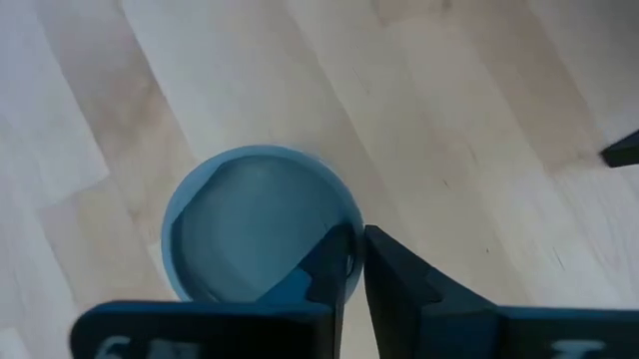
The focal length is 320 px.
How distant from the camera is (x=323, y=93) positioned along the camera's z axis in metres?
0.197

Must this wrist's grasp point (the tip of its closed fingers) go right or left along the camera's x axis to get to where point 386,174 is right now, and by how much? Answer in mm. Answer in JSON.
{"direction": "right", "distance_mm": 29}

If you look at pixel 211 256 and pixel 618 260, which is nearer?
pixel 211 256

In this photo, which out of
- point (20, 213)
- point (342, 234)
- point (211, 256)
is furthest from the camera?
point (20, 213)

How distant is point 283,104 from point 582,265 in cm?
20.7

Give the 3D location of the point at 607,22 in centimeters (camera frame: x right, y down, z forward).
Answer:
(18.5, -10.5, 20.8)

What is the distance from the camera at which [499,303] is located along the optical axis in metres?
0.190

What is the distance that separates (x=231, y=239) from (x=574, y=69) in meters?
0.233

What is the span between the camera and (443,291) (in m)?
0.063

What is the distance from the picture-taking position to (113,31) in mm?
196

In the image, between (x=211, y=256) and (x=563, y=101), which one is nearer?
(x=211, y=256)

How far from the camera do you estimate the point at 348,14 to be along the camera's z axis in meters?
0.202

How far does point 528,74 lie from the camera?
203 mm

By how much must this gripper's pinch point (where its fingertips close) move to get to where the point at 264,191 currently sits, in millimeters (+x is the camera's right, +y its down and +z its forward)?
(-31, -16, 6)

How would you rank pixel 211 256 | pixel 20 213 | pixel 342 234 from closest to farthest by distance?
pixel 342 234
pixel 211 256
pixel 20 213

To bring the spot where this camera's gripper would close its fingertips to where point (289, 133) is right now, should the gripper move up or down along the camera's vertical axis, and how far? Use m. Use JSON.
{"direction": "up", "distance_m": 0.049}

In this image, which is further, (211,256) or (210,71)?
(210,71)

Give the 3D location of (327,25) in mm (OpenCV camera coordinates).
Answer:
(3, -99, 201)

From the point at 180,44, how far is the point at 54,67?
0.250ft

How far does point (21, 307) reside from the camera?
0.180 metres

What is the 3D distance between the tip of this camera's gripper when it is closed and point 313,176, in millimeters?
26

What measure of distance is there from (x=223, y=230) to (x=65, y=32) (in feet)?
0.592

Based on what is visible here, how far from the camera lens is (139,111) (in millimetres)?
192

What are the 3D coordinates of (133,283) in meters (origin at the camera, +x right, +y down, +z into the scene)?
(-0.108, 0.058, 0.183)

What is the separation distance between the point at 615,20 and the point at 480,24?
89 millimetres

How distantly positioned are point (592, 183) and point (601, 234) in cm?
3.2

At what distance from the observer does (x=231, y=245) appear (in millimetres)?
117
